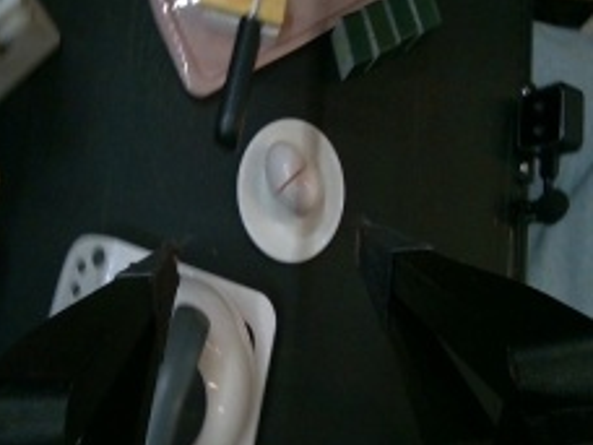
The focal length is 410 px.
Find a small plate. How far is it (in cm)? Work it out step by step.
Location: (284, 238)
Opposite edges: (237, 191), (342, 191)
Span in pixels = 342 − 237 = 105 px
True span ≈ 10.9 cm
Depth = focal length × true span ÷ span in pixels = 410 × 10.9 ÷ 105 = 42.6 cm
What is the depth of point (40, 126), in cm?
43.4
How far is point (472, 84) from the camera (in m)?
0.460
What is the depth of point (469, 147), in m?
0.453
